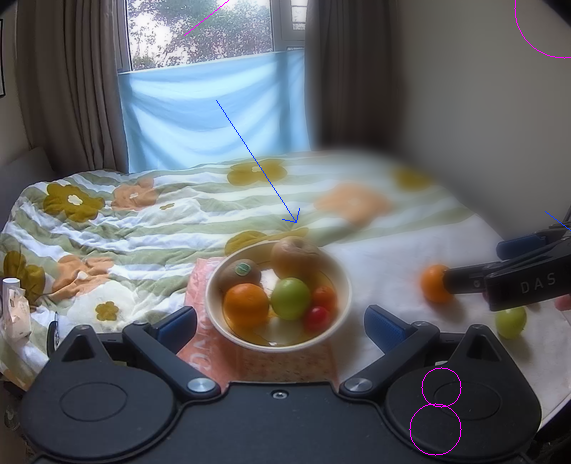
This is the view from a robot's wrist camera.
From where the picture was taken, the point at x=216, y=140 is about 148cm away.
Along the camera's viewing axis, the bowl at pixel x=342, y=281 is 37cm out.
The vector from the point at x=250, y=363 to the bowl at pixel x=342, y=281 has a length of 17cm.
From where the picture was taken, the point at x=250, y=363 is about 30cm away.
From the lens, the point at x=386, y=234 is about 81cm away.
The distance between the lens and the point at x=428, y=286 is 34cm.
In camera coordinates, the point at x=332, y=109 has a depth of 139cm.
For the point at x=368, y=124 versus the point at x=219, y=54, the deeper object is the point at x=368, y=124.
